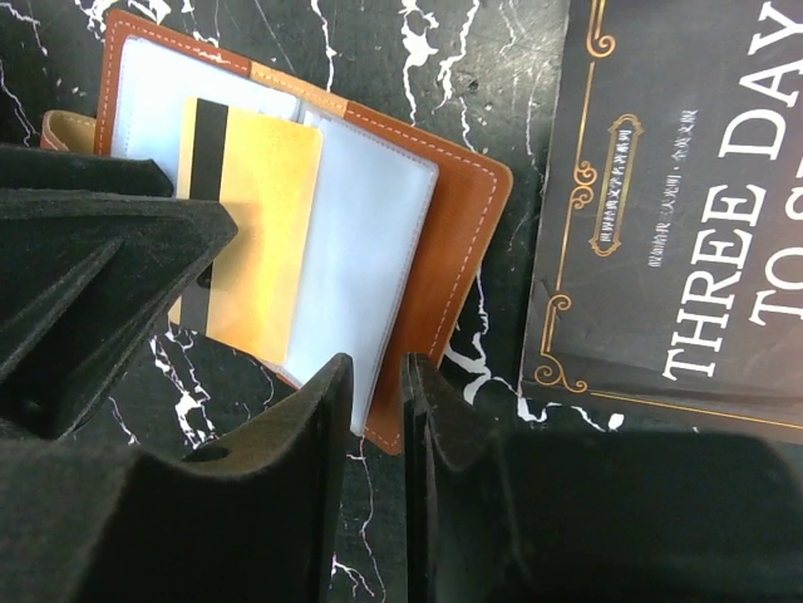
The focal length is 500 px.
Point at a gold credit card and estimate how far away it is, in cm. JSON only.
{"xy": [246, 160], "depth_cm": 15.8}
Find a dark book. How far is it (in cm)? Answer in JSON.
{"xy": [668, 294], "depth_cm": 14.7}
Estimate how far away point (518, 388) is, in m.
0.172
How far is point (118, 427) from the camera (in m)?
0.245
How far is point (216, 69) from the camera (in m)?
0.165
